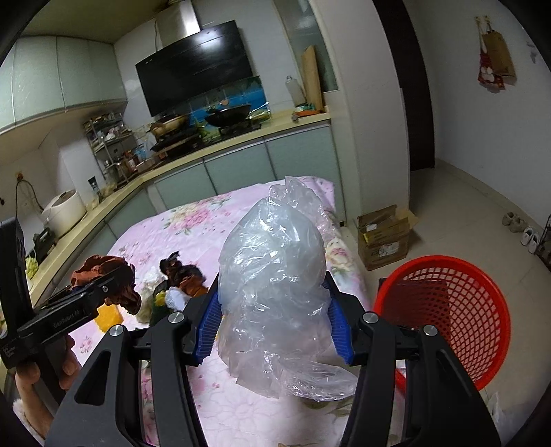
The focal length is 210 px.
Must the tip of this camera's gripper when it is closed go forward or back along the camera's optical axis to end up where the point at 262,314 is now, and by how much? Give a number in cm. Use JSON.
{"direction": "back", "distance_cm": 4.1}

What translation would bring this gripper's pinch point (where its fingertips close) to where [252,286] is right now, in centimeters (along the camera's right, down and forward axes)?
(-1.0, -1.0, -4.1)

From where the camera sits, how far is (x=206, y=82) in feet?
4.007

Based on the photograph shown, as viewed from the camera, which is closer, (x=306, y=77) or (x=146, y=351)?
(x=146, y=351)

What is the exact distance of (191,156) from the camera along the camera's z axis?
109.6cm

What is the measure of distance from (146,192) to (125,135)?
625 mm

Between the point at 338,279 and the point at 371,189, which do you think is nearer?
the point at 338,279

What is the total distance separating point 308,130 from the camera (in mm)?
1062

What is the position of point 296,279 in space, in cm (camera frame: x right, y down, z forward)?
(1.0, 2.3, 9.2)

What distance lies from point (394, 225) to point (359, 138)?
453 millimetres

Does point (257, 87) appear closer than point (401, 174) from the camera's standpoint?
No

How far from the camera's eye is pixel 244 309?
0.088m

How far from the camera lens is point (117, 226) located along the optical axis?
0.852 m

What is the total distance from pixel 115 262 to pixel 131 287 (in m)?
0.032

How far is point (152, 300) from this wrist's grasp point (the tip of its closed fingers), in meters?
0.217

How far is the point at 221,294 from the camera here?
9.6 cm

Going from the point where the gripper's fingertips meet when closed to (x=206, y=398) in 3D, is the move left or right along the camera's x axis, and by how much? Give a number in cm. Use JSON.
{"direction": "left", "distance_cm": 7.1}

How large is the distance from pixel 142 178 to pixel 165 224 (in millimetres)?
809

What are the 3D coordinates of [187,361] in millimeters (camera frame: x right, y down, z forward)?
(-31, 49, 61)

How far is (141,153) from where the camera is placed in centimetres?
139.3

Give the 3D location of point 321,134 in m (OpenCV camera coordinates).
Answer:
(0.263, -0.505, 1.077)

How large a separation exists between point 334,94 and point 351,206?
639mm

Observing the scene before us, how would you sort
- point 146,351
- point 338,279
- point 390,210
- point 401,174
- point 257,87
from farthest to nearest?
point 257,87
point 390,210
point 401,174
point 338,279
point 146,351

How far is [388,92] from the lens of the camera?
2.347ft

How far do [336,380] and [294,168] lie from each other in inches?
45.70

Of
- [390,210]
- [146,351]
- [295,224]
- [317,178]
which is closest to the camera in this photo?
[146,351]

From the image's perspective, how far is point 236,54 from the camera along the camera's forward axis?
111.7 centimetres
